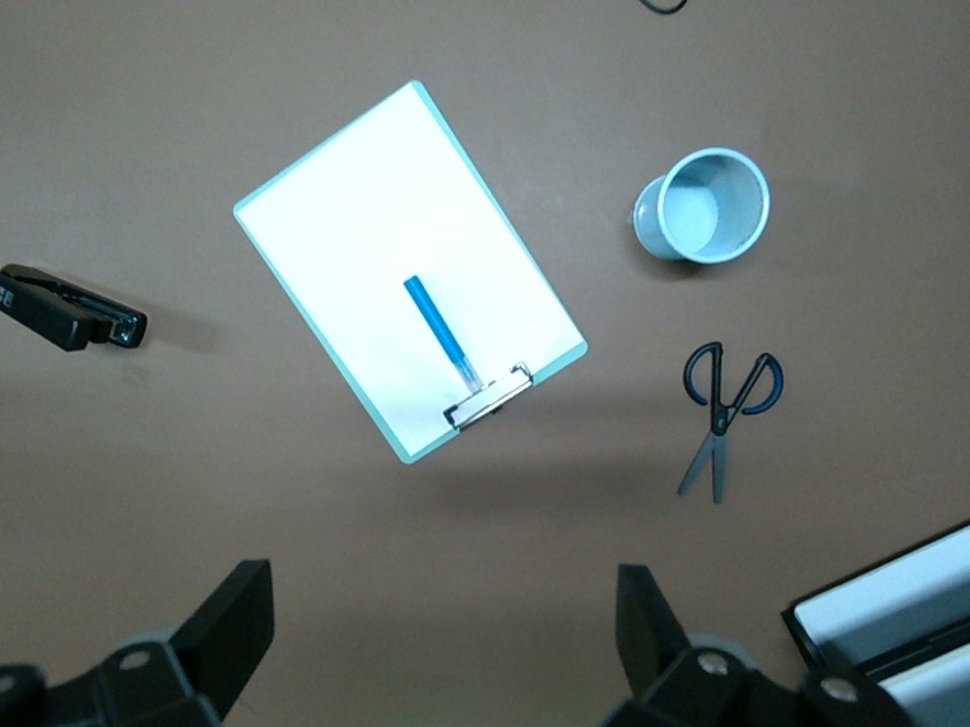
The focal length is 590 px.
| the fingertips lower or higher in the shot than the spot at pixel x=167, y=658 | Higher. |
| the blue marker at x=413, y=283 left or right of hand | Left. |
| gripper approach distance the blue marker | 41.3 cm. |
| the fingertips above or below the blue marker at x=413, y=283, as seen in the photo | Below. |
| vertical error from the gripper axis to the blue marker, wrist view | Up: 9.2 cm. |
